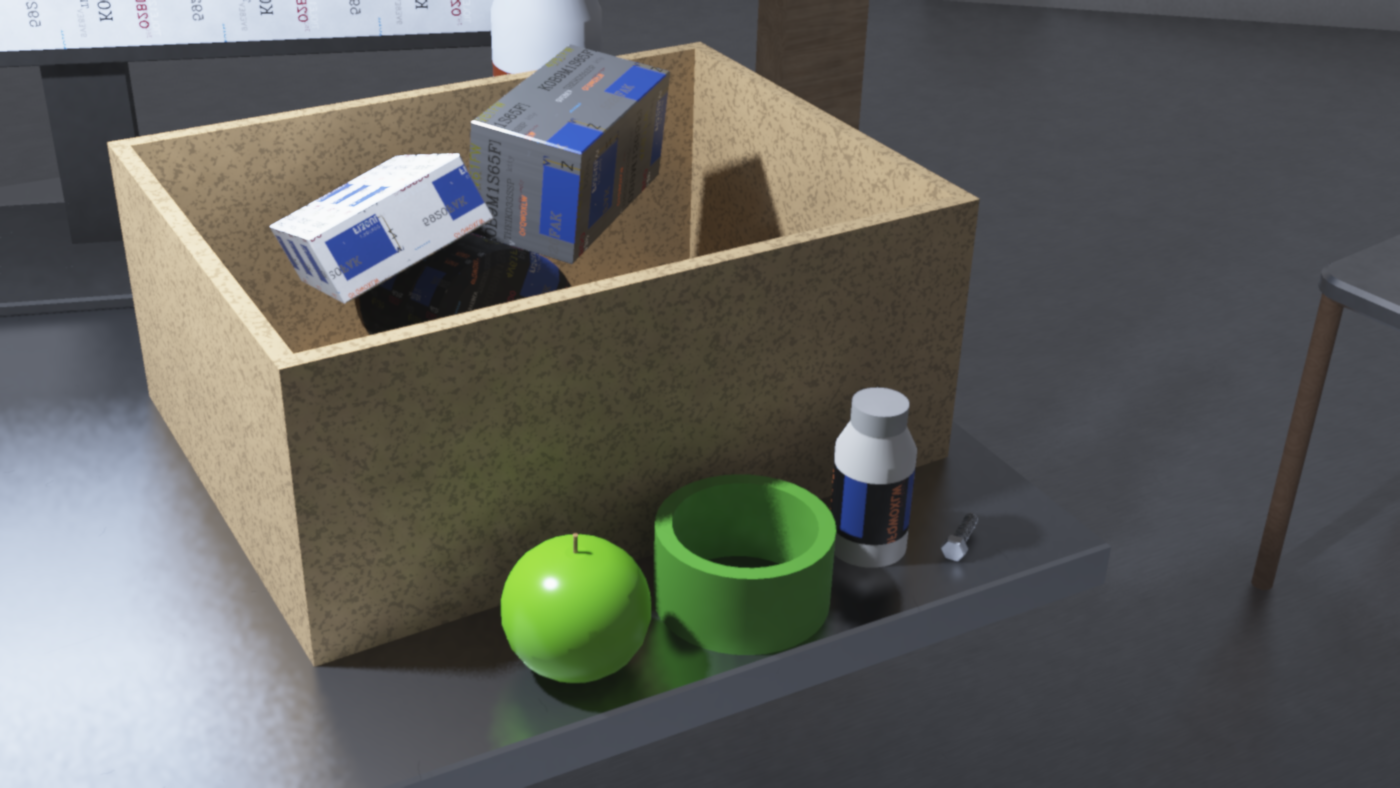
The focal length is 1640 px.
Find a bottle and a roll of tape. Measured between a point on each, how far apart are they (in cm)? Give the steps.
Bottle: pixel (873, 480), depth ≈ 87.0 cm
Roll of tape: pixel (743, 595), depth ≈ 81.3 cm
Offset across the image ≈ 8.9 cm
Depth offset = 87.0 - 81.3 = 5.7 cm
Straight-line distance = √(offset across the image² + depth offset²) = √(8.9² + 5.7²) = 10.6 cm
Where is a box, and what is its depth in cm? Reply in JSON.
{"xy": [568, 150], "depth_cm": 90.7}
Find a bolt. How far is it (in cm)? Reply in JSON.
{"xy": [959, 539], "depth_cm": 90.2}
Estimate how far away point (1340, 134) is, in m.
3.627
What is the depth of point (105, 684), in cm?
80.0
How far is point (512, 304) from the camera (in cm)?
78.8
